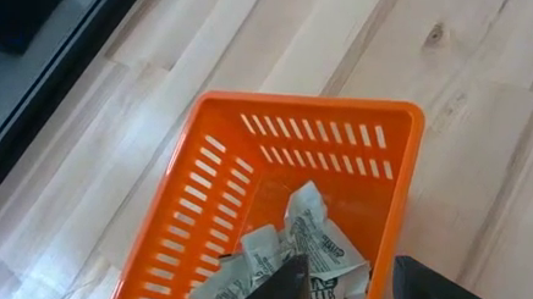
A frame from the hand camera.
How far must the jaws travel forward to reach the level of the orange basket at (185, 212) in millimeters?
Answer:
approximately 82 millimetres
State the lateral offset of the orange basket at (185, 212) with respect to the gripper tips. Measure in millimeters.
Answer:
74 millimetres left
